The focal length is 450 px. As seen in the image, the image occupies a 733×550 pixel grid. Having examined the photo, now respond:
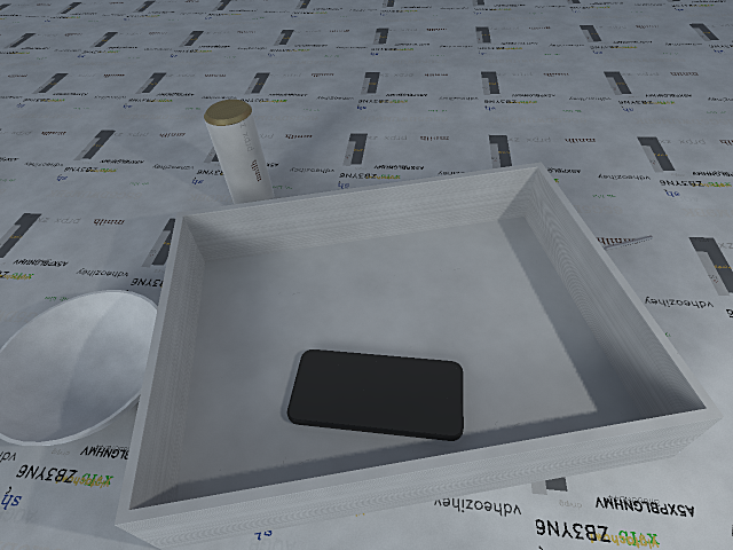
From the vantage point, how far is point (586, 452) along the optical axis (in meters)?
0.313

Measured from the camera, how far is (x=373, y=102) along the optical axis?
76.1cm

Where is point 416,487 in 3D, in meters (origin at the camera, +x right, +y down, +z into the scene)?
(0.035, 0.148, 0.314)

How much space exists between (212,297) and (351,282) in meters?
0.152

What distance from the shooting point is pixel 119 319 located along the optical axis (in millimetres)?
460

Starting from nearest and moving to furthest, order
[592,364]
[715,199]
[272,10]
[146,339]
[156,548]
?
1. [156,548]
2. [592,364]
3. [146,339]
4. [715,199]
5. [272,10]

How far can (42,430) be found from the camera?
1.264ft

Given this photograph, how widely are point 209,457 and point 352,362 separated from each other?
0.144 metres

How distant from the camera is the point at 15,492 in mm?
367

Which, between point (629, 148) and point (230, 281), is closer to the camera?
point (230, 281)

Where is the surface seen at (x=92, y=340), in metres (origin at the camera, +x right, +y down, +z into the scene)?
(-0.278, 0.067, 0.456)

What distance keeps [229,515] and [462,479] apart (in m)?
0.159

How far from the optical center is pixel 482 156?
0.641 metres

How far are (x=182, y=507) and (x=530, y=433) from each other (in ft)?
0.878

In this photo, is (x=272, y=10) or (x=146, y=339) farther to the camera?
(x=272, y=10)

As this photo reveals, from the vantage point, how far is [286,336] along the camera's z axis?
450mm

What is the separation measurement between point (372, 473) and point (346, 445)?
0.292 ft

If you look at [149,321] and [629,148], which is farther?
[629,148]

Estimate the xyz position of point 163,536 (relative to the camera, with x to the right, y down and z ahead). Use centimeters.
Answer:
(-14.0, 18.0, 31.0)

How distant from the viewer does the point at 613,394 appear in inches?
15.40

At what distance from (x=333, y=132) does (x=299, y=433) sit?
482 millimetres

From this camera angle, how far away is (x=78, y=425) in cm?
39.3

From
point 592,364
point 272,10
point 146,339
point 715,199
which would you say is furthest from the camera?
point 272,10
